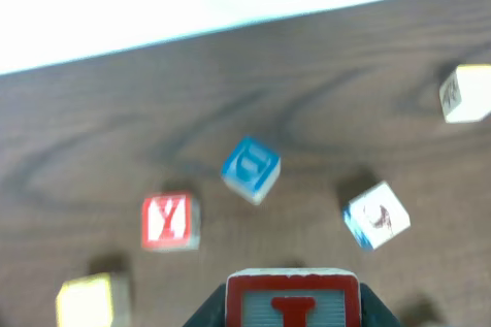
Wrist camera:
Prompt: Looking at the picture, what's the actual width of the cube at pixel (374,213)? I need it in m.
Response: 0.038 m

